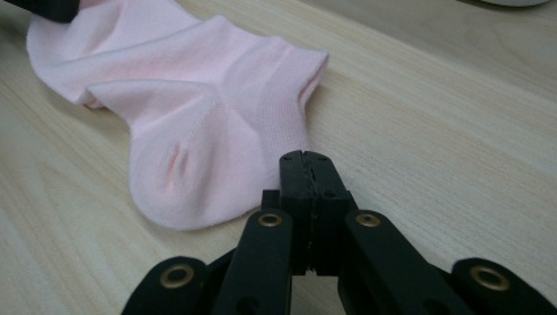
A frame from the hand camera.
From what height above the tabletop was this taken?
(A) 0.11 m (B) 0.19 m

A

